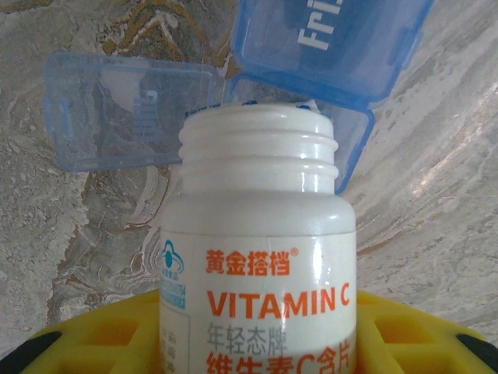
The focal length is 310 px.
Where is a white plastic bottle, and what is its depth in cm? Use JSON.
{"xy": [258, 234], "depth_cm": 5.7}
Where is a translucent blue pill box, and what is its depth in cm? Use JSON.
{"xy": [117, 111], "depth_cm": 11.7}
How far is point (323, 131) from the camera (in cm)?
6.8
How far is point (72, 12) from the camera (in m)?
0.10
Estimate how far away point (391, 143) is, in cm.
9.9
